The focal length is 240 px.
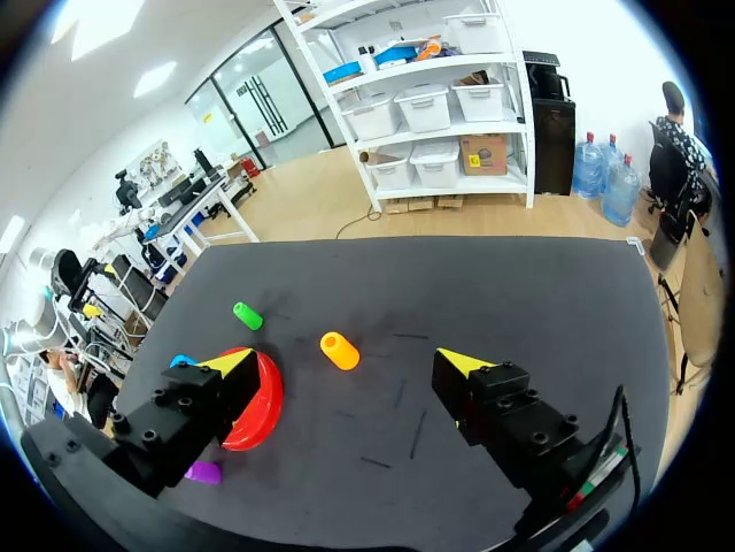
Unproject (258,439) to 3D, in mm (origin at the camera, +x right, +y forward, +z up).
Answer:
(-126, 247, -229)

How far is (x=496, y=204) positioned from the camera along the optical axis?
1320 millimetres

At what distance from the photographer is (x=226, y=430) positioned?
0.064 m

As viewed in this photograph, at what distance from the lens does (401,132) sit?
1229 mm

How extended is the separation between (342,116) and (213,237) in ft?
7.476

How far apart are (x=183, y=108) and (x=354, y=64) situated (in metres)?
4.412

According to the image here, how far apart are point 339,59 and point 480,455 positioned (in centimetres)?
294.9

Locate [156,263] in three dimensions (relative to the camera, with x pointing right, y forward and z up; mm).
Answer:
(-2531, 2378, 54)

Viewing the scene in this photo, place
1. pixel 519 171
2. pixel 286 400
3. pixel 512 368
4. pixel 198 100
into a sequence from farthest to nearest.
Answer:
pixel 198 100 → pixel 519 171 → pixel 286 400 → pixel 512 368

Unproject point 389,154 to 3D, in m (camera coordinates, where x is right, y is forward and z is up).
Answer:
(0.246, 1.501, 0.764)

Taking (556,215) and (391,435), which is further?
(556,215)

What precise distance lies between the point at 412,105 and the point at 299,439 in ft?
4.468

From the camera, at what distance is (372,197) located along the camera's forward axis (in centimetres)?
167.7

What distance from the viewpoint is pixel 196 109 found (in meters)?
3.276

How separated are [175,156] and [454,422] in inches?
206.05

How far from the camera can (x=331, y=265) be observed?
0.440 metres

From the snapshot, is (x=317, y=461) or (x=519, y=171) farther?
(x=519, y=171)

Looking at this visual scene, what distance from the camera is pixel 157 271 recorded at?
2.369m

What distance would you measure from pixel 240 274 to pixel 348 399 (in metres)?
0.413

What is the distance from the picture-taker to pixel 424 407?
0.227 m

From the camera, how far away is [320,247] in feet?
1.602

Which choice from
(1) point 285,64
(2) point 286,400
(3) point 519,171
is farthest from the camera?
(1) point 285,64
